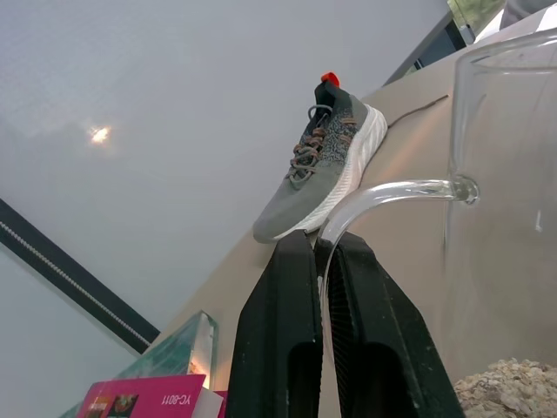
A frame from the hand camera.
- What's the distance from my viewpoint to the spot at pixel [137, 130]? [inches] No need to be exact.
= 27
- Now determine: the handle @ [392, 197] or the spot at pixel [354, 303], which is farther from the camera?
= handle @ [392, 197]
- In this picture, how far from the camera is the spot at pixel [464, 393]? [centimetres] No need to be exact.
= 13
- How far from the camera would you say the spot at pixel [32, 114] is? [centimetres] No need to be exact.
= 61
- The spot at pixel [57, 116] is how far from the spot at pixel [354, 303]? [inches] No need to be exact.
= 29
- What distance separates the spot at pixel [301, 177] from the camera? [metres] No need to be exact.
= 0.45
